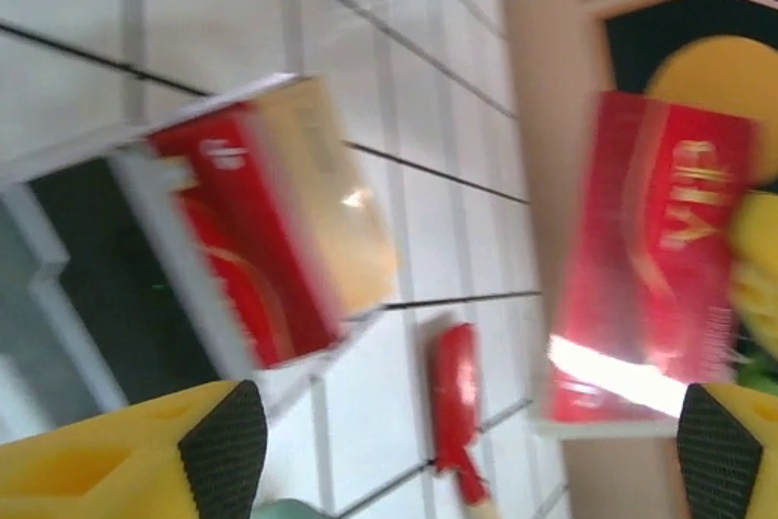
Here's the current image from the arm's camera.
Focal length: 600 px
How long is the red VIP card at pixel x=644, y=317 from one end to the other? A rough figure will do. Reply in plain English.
About 8 centimeters.

